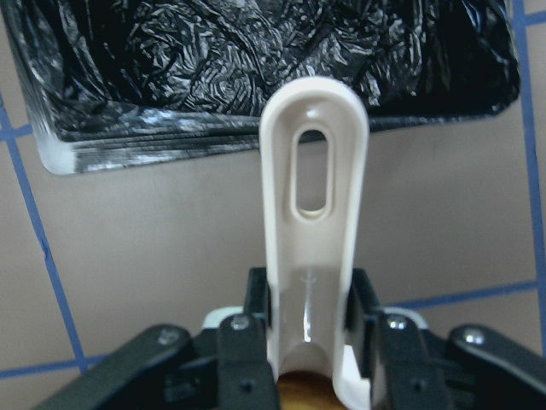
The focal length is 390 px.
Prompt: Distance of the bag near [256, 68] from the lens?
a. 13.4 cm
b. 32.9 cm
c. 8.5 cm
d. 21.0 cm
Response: b.

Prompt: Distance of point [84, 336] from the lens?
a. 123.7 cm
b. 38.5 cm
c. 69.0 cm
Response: b.

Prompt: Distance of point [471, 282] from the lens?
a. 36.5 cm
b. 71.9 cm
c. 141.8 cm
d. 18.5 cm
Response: a.

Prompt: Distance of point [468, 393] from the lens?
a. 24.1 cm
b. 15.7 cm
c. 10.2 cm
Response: c.

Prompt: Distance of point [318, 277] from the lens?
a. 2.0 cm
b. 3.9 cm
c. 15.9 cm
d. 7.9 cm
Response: c.

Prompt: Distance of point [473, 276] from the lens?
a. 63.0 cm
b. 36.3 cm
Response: b.

